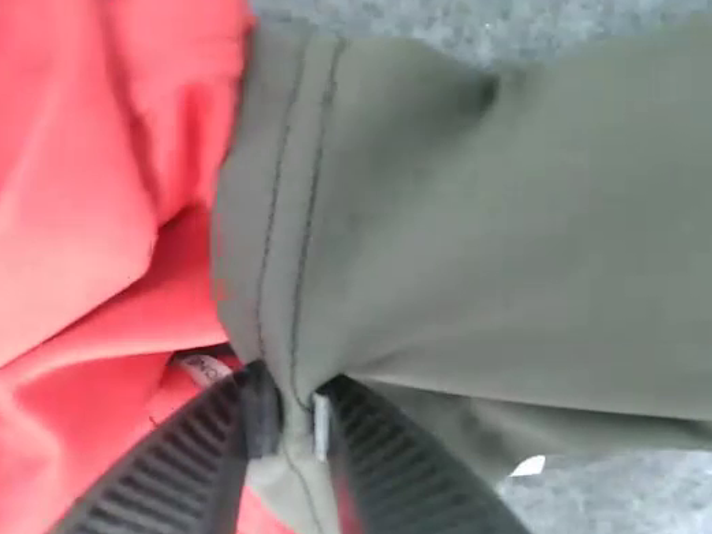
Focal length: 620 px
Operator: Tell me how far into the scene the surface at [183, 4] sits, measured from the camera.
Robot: 11 cm
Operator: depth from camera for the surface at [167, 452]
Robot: 10 cm
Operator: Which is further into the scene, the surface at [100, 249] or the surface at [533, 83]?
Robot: the surface at [533, 83]
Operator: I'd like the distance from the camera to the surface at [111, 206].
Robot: 11 cm
